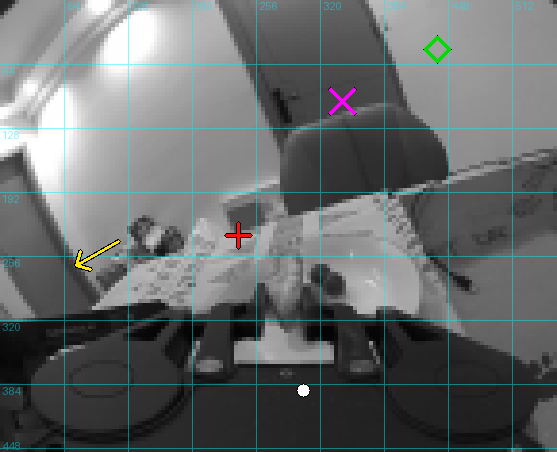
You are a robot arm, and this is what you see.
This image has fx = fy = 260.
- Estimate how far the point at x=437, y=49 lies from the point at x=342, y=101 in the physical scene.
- around 0.73 m
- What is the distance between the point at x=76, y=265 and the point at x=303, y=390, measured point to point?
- around 2.93 m
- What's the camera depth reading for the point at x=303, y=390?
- around 0.05 m
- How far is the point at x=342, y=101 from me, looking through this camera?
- around 1.40 m
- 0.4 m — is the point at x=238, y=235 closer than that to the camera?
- no
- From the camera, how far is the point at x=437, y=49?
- around 0.72 m
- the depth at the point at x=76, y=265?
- around 2.01 m
